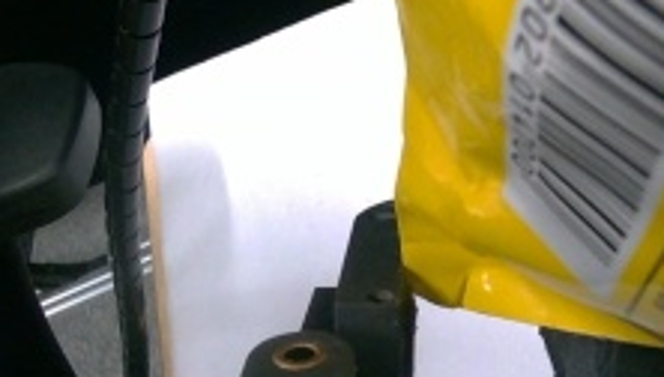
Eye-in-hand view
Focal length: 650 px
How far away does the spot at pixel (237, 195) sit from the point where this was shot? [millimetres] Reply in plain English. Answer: 290 mm.
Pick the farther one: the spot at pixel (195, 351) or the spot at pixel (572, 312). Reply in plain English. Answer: The more distant is the spot at pixel (195, 351).
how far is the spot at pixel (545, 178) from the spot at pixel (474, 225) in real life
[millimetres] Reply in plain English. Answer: 15 mm or so.
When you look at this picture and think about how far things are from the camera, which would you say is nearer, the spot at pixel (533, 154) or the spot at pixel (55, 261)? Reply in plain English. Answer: The nearer one is the spot at pixel (533, 154).
